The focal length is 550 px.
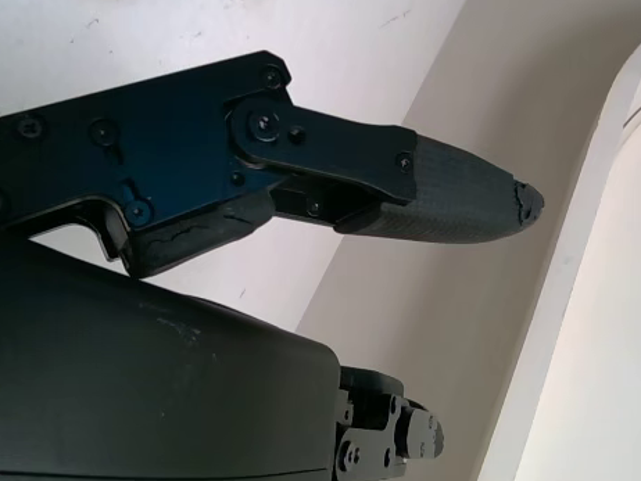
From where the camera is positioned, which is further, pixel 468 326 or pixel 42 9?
pixel 468 326

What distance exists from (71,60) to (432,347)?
0.58m

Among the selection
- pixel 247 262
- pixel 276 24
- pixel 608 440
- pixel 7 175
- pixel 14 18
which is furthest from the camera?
pixel 608 440

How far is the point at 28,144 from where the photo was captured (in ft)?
0.24

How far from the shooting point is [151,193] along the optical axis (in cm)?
7.9

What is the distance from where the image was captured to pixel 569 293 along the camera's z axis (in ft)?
1.98

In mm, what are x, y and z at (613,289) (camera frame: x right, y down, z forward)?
(377, 62, 715)

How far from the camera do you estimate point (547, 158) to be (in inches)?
30.25

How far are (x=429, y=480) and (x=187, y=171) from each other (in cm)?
68.1

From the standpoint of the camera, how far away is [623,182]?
0.75m

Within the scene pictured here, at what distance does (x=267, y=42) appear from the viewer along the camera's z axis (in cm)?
38.0

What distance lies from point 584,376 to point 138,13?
0.66 metres

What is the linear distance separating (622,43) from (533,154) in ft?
0.72

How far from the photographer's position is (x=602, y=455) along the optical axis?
663mm

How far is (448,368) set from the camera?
2.309 feet

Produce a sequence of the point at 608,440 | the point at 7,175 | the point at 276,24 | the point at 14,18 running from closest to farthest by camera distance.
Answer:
the point at 7,175 → the point at 14,18 → the point at 276,24 → the point at 608,440

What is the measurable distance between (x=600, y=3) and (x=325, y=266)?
1.914 ft

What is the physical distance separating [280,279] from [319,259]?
10.4cm

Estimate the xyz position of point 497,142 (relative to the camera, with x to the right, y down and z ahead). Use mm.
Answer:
(254, -143, 787)

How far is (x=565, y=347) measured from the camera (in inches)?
27.60

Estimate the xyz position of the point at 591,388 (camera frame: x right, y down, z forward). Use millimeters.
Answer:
(331, 181, 685)

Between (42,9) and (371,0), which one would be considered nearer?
(42,9)

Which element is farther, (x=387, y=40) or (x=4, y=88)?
(x=387, y=40)
